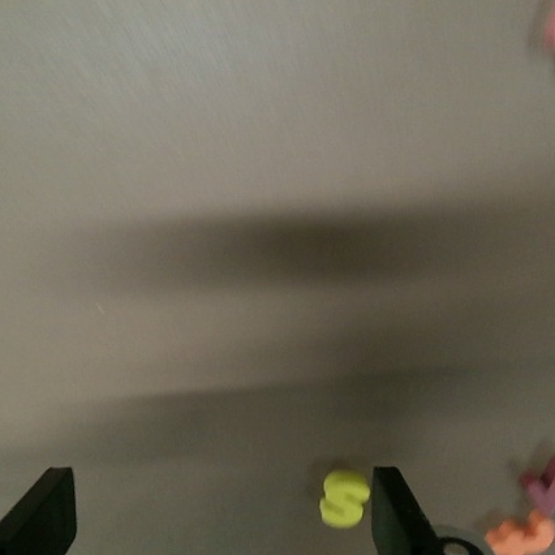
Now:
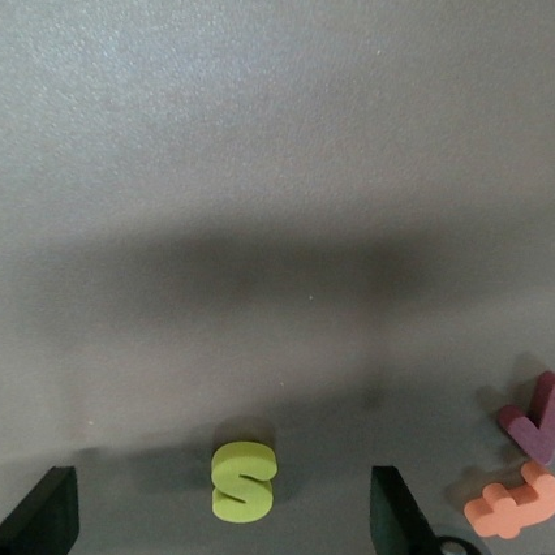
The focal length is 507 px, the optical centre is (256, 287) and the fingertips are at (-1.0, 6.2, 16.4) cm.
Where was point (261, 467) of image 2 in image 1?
[359, 493]
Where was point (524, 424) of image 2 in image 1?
[538, 486]
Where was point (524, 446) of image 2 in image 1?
[536, 500]
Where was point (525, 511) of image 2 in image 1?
[528, 542]
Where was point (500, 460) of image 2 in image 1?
[518, 506]
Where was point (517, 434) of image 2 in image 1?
[533, 492]
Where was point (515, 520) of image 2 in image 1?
[521, 547]
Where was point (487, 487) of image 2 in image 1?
[504, 523]
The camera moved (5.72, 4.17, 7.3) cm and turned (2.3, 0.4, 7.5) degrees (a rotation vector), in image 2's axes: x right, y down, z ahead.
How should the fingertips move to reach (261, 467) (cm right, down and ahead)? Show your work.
Same point in image 1: (359, 493)
Lens distortion: small
Without the rotation = (359, 493) rotated by (-2.3, -0.4, -7.5) degrees = (385, 501)
Parallax in x = 385 - 261 = 124 px
Pixels from centre = 385 - 256 = 129 px
Depth = (focal length * move right - pixels from centre * move ahead) / parallax = (507 * 5.72 - 129 * 7.3) / 124 = (2900.04 - 941.7) / 124 = 1958.34 / 124 = 15.8 cm
Right of the camera = (x - centre x) * depth / focal length = (261 - 256) * 15.8 / 507 = 0.2 cm
Down from the camera = (y - centre y) * depth / focal length = (467 - 287) * 15.8 / 507 = 5.6 cm
From the fingertips = (right, down, depth) - fingertips = (0.2, 5.6, 15.8) - (-1.0, 6.2, 16.4) = (1.2, -0.6, -0.6) cm
If I closed now, would that point be between the fingertips? yes
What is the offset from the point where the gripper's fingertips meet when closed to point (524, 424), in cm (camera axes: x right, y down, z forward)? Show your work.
Same point in image 1: (538, 486)
Lens distortion: small
Without the rotation = (538, 486) rotated by (-2.3, -0.4, -7.5) degrees = (563, 470)
Parallax in y = 470 - 424 = 46 px
Pixels from centre = 470 - 287 = 183 px
Depth = (focal length * move down - pixels from centre * move ahead) / parallax = (507 * 4.17 - 183 * 7.3) / 46 = (2114.19 - 1335.9) / 46 = 778.29 / 46 = 16.9 cm
Right of the camera = (x - centre x) * depth / focal length = (524 - 256) * 16.9 / 507 = 8.9 cm
Down from the camera = (y - centre y) * depth / focal length = (424 - 287) * 16.9 / 507 = 4.6 cm
From the fingertips = (right, down, depth) - fingertips = (8.9, 4.6, 16.9) - (-1.0, 6.2, 16.4) = (9.9, -1.6, 0.5) cm
If I closed now, would that point be between the fingertips? no
